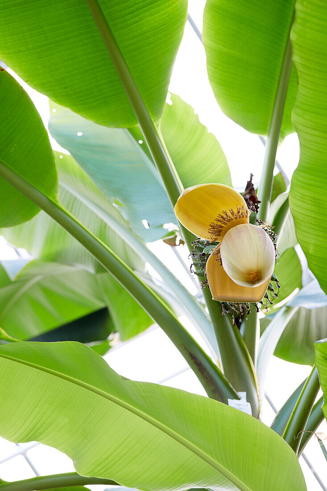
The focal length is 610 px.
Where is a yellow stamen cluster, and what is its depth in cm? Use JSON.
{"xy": [227, 222], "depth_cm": 108.1}
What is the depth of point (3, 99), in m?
1.476
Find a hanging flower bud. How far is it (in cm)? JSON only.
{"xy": [233, 239], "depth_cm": 103.3}
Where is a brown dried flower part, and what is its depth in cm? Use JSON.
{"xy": [250, 196], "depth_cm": 121.6}
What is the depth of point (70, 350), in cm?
112.8
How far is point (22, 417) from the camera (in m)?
1.135
